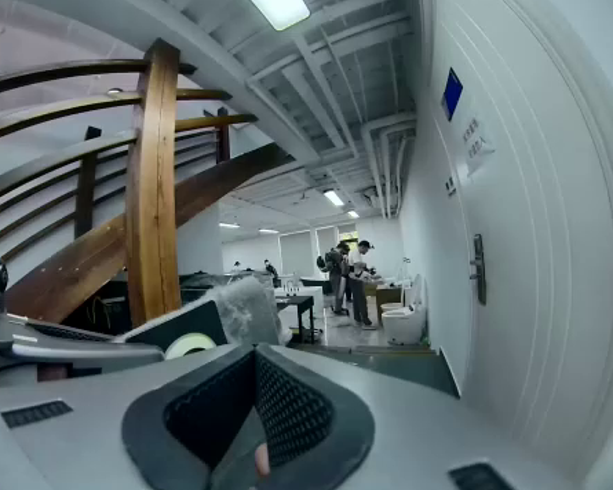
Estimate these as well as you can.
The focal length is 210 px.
5.1 m: is the surface at <331, 152> farther than that from the camera?
no
What's the 3D distance the surface at <331, 152> to the surface at <112, 357>?
2.685 m
Depth reading at the surface at <221, 139>?
3.021 m
